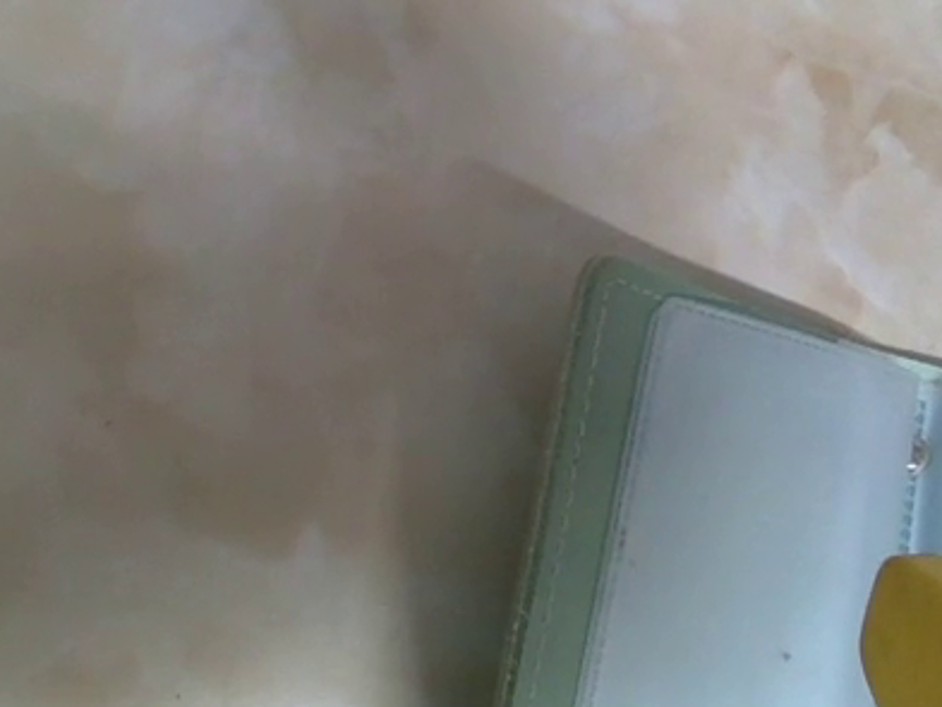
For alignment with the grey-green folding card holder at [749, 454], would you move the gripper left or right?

right

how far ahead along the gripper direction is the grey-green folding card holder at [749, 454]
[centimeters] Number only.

4.5

